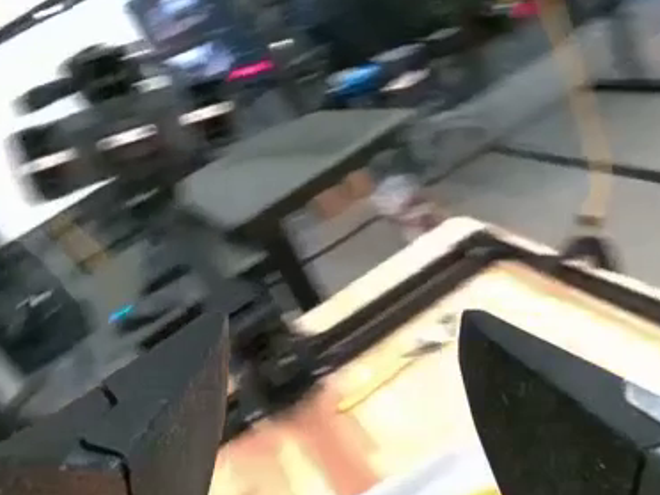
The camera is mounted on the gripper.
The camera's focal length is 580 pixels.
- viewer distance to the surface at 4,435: 3.30 m.
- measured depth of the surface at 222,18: 1.10 m.
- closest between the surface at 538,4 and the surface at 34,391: The surface at 538,4.
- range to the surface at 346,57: 3.52 m.
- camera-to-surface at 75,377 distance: 3.31 m.
